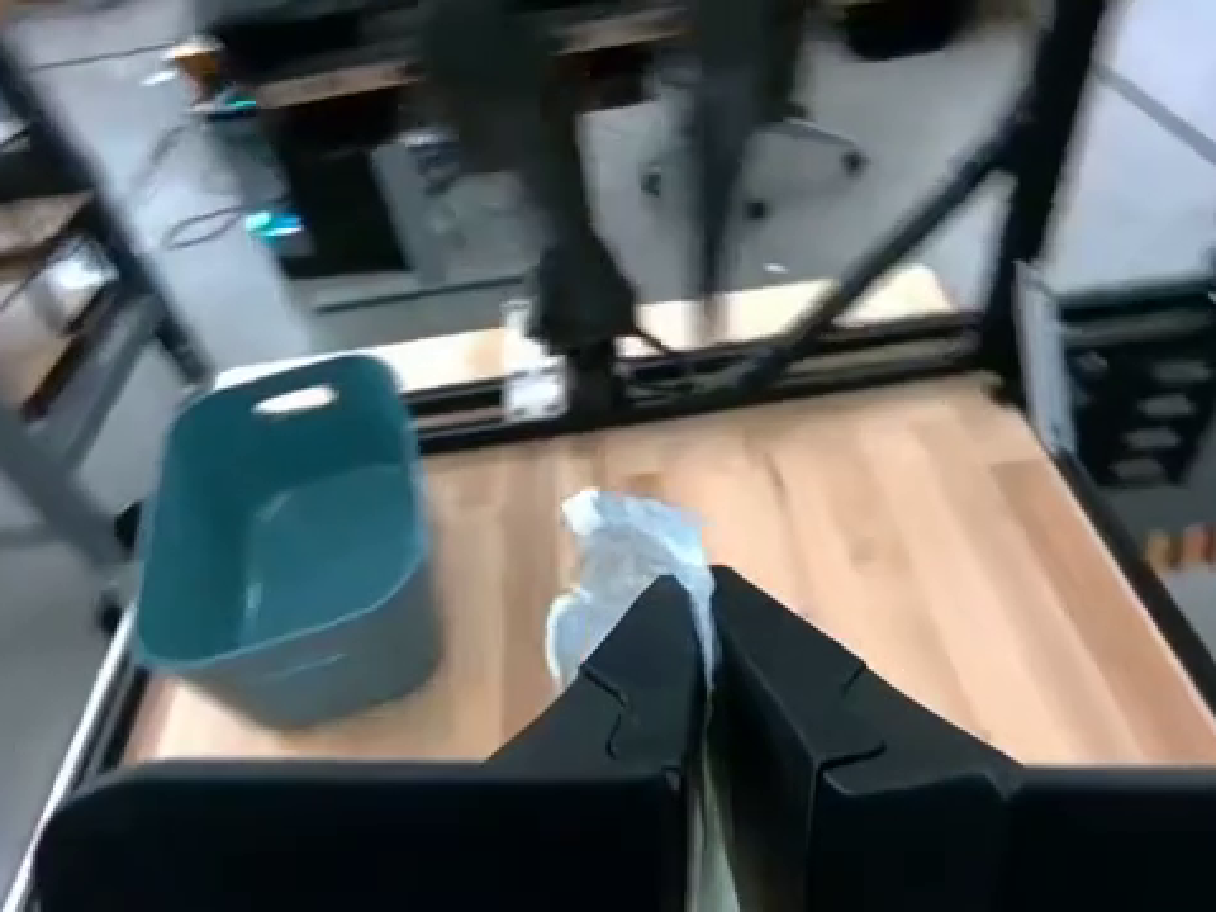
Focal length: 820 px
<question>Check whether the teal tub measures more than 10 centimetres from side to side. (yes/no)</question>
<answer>yes</answer>
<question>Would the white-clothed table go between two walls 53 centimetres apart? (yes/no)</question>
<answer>not visible</answer>
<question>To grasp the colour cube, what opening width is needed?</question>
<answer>can't see any colour cube</answer>
